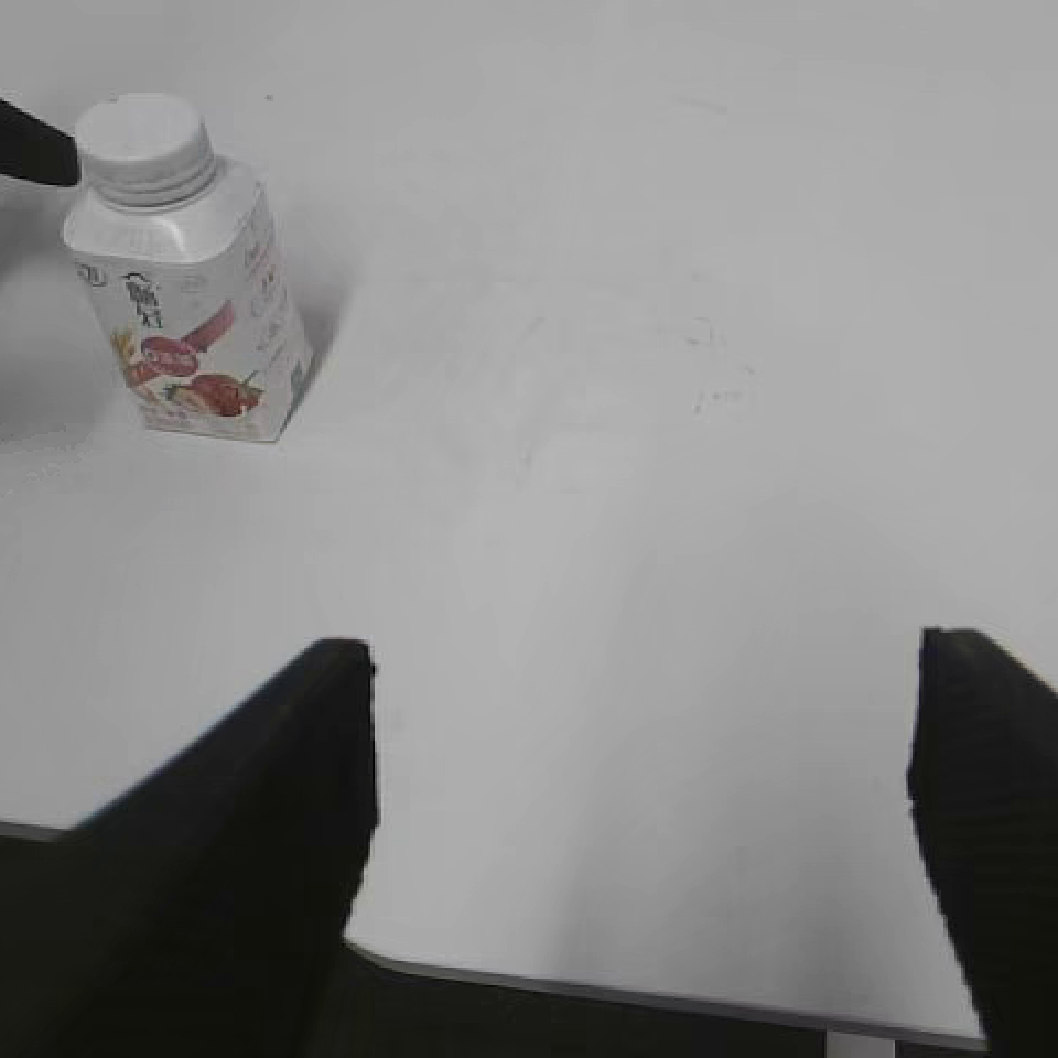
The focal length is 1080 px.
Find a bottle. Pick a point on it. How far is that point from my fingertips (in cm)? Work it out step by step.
Where the fingertips would meet: at (651, 715), depth ~ 12.1 cm
Bottle: at (168, 232), depth ~ 35.8 cm
Ahead = object depth - fingertip depth = 35.8 - 12.1 = 23.7 cm
Right of the fingertips ~ -16.1 cm
Down from the fingertips ~ -11.0 cm
Total distance = sqrt(ahead**2 + right**2 + down**2) = sqrt(23.7**2 + (-16.1)**2 + (-11.0)**2) = 30.7 cm
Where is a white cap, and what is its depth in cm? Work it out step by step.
Pixel: (144, 148)
Edge pixels: (83, 169), (202, 129)
Apparent size = sqrt((202 - 83)**2 + (169 - 129)**2) = 126 px
Actual size ~ 3.8 cm
Distance = focal length * actual size / apparent size = 1080 * 3.8 / 126 = 32.6 cm
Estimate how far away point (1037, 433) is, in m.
0.46
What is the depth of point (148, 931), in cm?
6.9
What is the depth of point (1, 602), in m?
0.39
